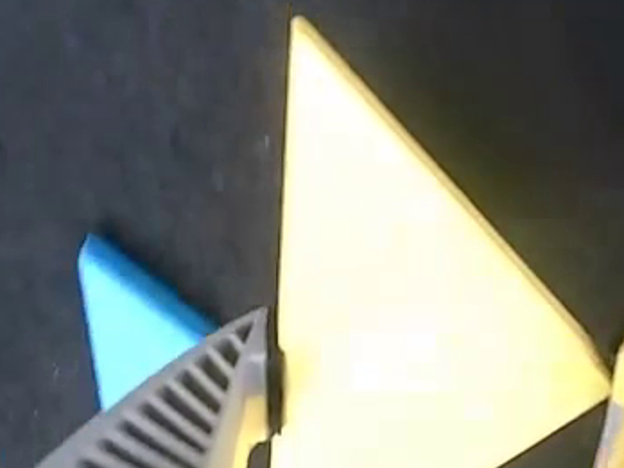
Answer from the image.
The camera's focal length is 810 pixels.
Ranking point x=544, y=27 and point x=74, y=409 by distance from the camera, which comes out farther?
point x=74, y=409
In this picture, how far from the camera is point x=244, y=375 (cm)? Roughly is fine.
~11 cm
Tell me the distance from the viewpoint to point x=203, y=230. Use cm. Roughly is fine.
~15 cm
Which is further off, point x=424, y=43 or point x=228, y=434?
point x=424, y=43
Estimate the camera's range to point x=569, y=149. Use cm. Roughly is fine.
~14 cm
